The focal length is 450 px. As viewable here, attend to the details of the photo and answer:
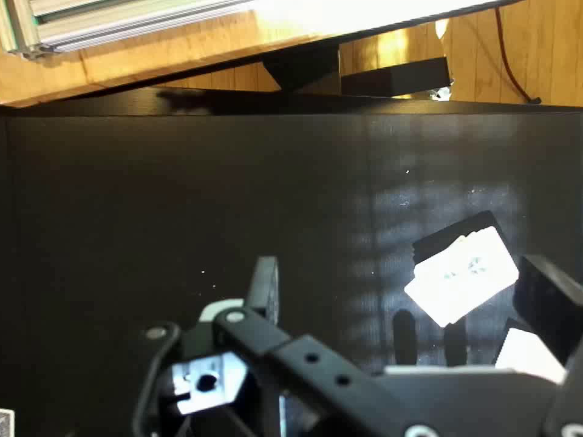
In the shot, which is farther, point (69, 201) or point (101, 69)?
point (69, 201)

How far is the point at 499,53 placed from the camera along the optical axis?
3.611 ft

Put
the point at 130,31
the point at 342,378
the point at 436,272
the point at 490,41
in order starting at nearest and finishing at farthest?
the point at 342,378
the point at 130,31
the point at 436,272
the point at 490,41

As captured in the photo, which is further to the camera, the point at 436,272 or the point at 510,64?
the point at 510,64

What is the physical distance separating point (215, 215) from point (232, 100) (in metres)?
0.24

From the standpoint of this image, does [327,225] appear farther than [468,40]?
No

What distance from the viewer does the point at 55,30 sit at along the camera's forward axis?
41.3 cm

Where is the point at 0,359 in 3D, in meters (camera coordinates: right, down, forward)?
(-0.356, 0.174, 0.569)

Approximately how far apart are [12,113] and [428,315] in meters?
0.54

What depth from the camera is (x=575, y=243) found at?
18.22 inches

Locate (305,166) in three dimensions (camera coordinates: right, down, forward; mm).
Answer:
(16, -57, 492)

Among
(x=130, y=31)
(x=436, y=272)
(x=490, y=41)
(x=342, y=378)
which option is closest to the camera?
(x=342, y=378)

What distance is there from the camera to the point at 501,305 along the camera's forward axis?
0.48 metres

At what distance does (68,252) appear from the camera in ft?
1.78

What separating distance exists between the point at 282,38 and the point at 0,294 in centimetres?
45.2

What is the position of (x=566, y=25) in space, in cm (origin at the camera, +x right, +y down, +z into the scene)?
(68.5, -48.3, 107.8)

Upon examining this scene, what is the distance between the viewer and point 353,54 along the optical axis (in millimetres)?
1143

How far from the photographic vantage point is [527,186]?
461mm

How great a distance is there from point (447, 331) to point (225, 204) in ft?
0.95

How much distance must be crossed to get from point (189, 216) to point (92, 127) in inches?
5.86

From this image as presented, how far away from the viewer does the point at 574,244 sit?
1.520 feet

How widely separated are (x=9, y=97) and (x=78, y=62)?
0.08 metres

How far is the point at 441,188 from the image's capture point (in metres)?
0.47
